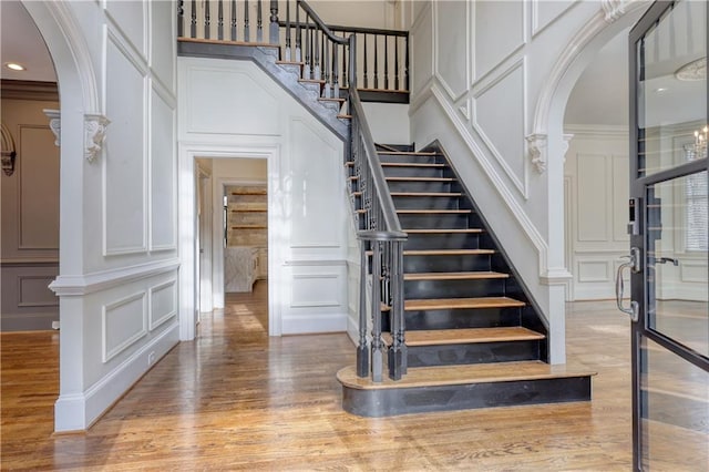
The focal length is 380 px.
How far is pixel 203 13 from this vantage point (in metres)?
5.61

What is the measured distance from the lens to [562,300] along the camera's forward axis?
2750 mm

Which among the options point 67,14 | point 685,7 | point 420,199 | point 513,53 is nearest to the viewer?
point 685,7

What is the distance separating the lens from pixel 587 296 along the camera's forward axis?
6246mm

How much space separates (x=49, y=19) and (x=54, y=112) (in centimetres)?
49

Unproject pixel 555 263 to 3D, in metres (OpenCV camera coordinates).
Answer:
(1.44, 0.19, 2.72)

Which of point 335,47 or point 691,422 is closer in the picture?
point 691,422

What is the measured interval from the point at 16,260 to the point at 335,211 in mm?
3694

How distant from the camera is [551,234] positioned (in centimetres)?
271

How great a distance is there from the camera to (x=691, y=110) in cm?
140

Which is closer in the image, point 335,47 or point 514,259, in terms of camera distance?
point 514,259

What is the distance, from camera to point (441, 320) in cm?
296

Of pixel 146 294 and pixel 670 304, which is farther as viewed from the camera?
pixel 146 294

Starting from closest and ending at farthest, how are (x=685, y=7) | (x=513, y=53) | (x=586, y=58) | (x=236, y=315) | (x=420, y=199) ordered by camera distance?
(x=685, y=7), (x=586, y=58), (x=513, y=53), (x=420, y=199), (x=236, y=315)

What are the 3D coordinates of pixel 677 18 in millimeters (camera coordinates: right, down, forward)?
(1218, -821, 1431)

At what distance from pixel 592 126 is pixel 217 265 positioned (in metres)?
6.37

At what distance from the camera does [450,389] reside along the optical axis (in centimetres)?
239

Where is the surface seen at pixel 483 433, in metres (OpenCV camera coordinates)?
(0.72, 1.11, 2.13)

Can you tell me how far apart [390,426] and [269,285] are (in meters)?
2.42

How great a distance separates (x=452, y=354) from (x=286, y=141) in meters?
2.90

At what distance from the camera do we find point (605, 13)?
2174 millimetres

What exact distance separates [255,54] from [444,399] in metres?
3.93

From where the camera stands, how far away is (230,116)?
4.22 meters
